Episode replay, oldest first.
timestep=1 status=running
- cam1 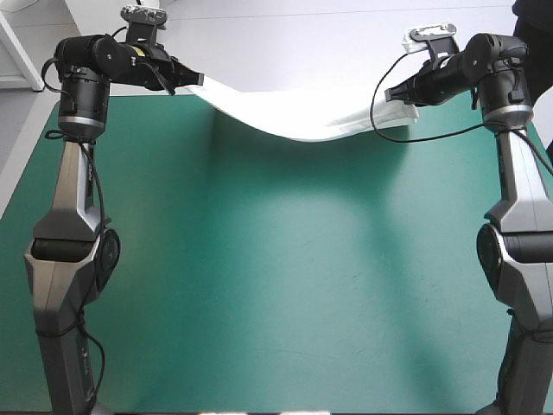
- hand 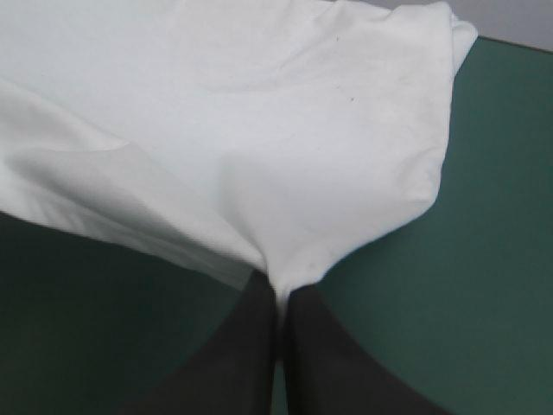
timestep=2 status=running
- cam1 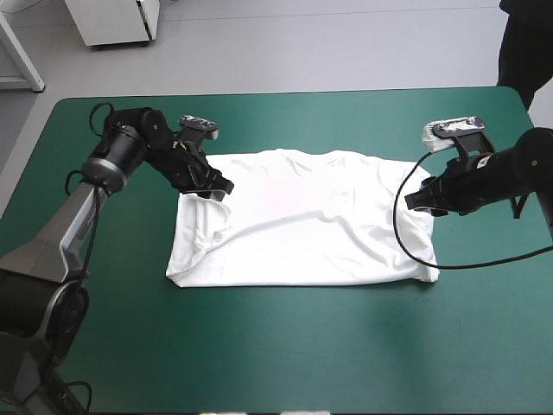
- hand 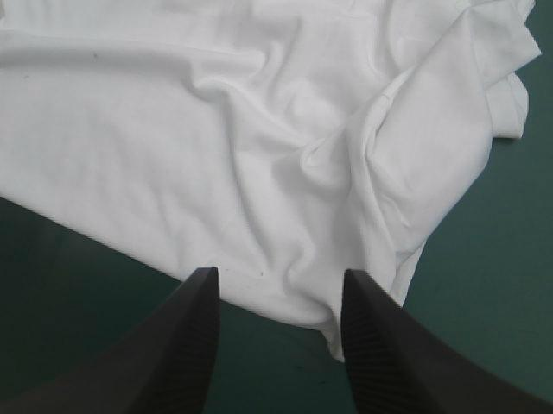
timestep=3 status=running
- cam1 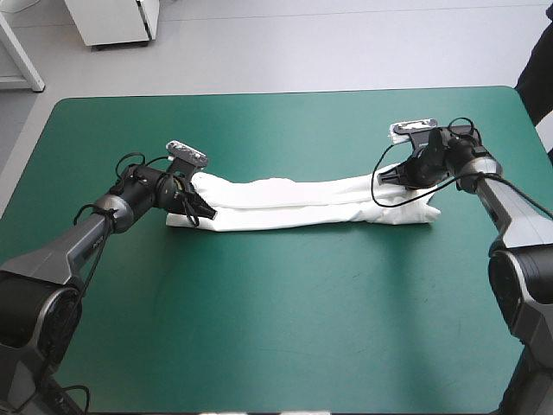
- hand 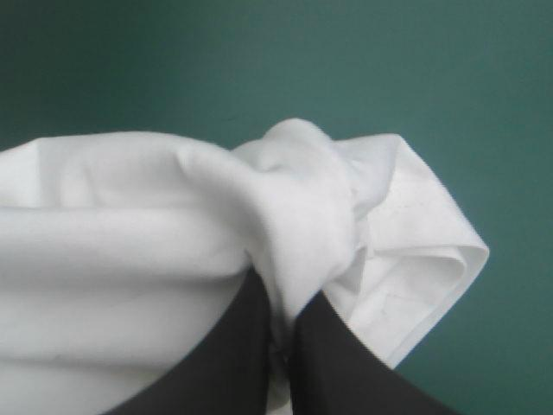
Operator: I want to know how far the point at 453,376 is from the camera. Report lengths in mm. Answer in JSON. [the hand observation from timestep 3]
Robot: {"value_mm": 164}
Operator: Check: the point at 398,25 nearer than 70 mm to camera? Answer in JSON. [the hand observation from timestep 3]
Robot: {"value": false}
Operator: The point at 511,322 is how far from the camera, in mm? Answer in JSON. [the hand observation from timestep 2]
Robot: {"value_mm": 289}
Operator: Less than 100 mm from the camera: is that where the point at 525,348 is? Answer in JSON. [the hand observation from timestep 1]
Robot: {"value": false}
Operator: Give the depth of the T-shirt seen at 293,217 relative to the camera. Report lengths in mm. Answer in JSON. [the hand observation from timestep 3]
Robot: {"value_mm": 111}
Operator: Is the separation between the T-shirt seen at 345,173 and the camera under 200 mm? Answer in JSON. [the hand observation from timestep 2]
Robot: {"value": false}
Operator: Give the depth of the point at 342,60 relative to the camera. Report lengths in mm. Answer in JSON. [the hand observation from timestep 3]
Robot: {"value_mm": 162}
